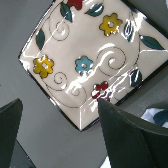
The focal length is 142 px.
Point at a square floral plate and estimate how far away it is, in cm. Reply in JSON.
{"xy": [92, 56], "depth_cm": 24.7}
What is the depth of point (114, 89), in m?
0.234
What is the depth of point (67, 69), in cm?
27.1
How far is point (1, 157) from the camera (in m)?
0.097
